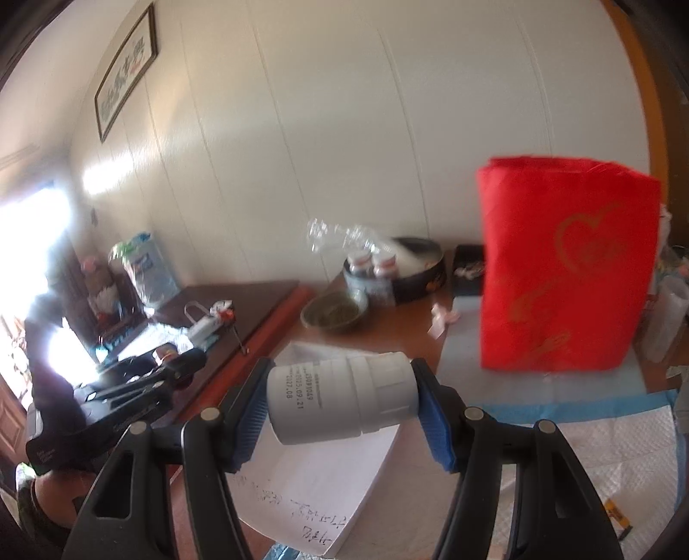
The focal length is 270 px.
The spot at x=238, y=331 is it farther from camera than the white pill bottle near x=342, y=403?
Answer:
yes
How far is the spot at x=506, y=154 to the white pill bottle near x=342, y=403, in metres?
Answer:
about 0.725 m
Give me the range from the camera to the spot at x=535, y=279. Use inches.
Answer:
about 9.8 in
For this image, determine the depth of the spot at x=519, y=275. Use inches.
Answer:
about 10.2 in
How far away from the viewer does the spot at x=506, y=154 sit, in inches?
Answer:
about 20.6 in
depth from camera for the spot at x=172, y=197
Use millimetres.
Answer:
about 1118 mm
